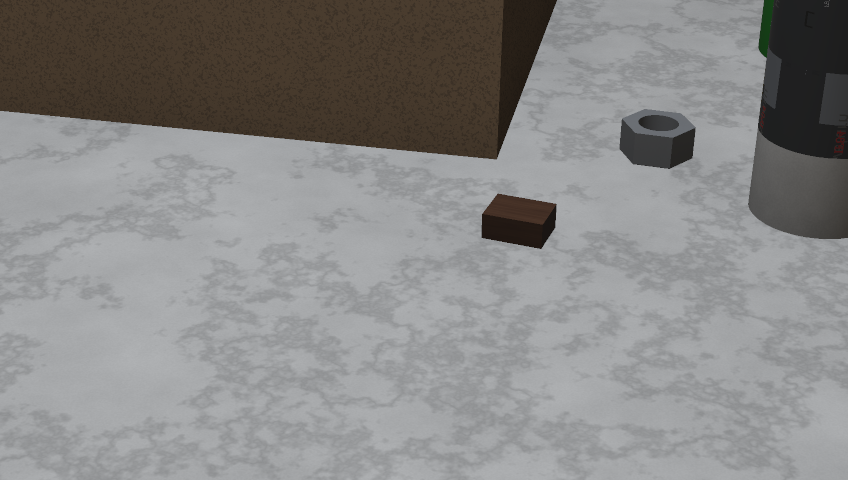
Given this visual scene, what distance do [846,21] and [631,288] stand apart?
144mm

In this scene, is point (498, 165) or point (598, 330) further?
point (498, 165)

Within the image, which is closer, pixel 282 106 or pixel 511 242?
pixel 511 242

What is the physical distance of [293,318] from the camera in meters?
0.626

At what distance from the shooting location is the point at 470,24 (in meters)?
0.737

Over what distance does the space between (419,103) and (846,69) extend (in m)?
0.210

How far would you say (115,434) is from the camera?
0.552m

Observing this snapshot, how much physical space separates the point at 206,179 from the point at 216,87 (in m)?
0.062

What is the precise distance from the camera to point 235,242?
2.243 ft

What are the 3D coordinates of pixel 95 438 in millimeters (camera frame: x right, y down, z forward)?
(-117, 71, 549)

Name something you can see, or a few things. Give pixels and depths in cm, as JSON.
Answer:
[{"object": "block", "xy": [519, 221], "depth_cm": 68.1}]

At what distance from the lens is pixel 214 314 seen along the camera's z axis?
628 mm

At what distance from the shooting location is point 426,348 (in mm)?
607

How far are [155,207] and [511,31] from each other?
19.9 cm

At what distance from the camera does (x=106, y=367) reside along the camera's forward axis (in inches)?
23.26

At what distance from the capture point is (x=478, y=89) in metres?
0.751

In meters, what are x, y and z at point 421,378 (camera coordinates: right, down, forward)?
(-0.001, 0.053, 0.588)

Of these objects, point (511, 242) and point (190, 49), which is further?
point (190, 49)
